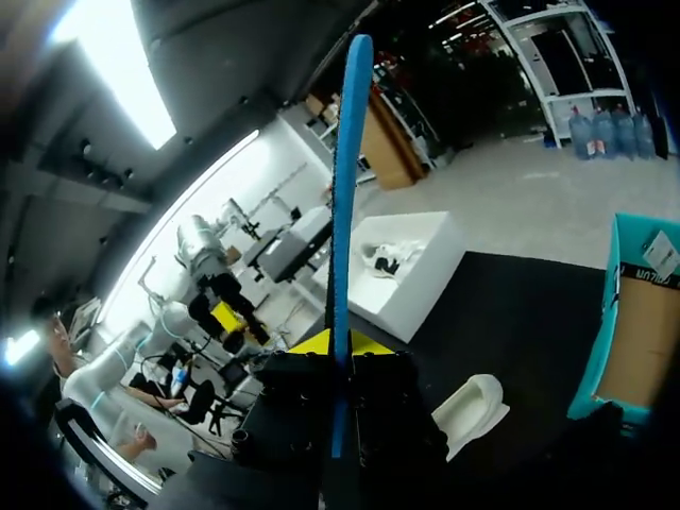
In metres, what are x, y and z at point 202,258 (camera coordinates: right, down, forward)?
(-0.267, 0.017, 0.377)

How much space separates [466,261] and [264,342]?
1.701 ft

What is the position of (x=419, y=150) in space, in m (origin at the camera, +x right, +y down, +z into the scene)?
(1.185, -1.500, 3.013)

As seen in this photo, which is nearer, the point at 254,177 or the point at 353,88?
the point at 353,88

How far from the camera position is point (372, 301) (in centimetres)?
68.0

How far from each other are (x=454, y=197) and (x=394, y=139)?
4.489 feet

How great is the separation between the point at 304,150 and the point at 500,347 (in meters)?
4.972

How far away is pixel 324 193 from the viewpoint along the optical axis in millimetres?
4814

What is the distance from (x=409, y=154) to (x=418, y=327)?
3108mm

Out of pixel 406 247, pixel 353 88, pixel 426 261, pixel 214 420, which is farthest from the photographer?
pixel 214 420

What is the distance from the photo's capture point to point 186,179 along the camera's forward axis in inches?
143.02

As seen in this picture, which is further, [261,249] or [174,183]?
[174,183]

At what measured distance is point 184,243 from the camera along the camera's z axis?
0.409 meters

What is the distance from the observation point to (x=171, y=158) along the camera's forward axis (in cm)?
331.5

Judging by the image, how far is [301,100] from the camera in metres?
4.242

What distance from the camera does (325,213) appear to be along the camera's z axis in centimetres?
173.9

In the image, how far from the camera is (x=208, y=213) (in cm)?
394.3

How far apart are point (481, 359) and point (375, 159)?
11.417 ft

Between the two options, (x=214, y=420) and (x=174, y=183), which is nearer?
(x=214, y=420)

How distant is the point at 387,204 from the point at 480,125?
2357mm

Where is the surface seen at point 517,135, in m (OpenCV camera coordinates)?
(2.424, -1.563, 2.053)

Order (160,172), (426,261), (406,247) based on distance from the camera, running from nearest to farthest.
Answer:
(426,261), (406,247), (160,172)

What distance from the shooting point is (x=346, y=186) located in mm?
76
